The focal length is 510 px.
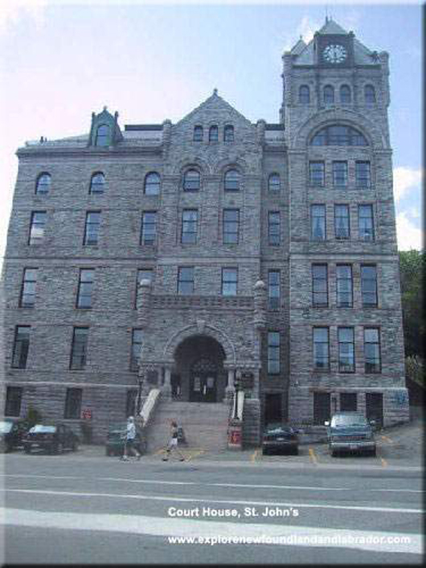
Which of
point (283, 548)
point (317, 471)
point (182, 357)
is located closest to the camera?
point (283, 548)

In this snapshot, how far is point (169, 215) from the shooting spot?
34719 mm

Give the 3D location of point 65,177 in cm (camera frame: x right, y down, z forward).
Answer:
(-1084, -780, 3744)

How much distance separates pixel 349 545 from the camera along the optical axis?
6152 mm

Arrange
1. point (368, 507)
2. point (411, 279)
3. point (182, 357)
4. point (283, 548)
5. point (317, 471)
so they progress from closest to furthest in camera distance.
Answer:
point (283, 548)
point (368, 507)
point (317, 471)
point (182, 357)
point (411, 279)

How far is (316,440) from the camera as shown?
2934cm

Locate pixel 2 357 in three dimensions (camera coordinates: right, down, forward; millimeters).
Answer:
(-14090, 4903, 34156)

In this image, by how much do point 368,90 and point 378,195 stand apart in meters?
8.10

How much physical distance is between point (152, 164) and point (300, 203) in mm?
11189

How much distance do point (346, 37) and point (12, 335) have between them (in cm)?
3166

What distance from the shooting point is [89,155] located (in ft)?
123

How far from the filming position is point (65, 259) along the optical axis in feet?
117

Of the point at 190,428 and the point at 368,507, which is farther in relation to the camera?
the point at 190,428

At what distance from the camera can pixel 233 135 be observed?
36.2 meters

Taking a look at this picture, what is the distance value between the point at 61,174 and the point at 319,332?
21731 mm

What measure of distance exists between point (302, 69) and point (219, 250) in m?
14.6

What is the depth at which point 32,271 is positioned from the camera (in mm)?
35719

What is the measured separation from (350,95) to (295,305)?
1578 cm

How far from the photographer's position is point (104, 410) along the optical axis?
32125 mm

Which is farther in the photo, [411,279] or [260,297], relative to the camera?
[411,279]

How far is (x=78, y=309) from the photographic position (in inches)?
1357

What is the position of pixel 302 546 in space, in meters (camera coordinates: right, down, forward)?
(1.20, 3.51, 6.81)

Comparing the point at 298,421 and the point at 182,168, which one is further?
the point at 182,168
